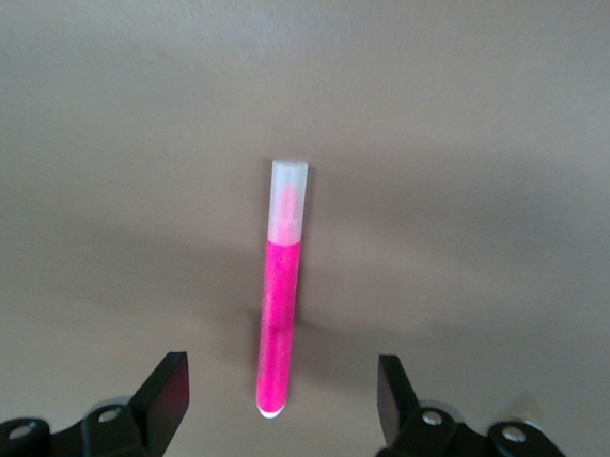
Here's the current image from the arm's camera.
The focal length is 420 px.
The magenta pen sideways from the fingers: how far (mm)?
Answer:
left by 6
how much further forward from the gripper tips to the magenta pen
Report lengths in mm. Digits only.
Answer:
34
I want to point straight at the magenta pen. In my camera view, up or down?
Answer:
up
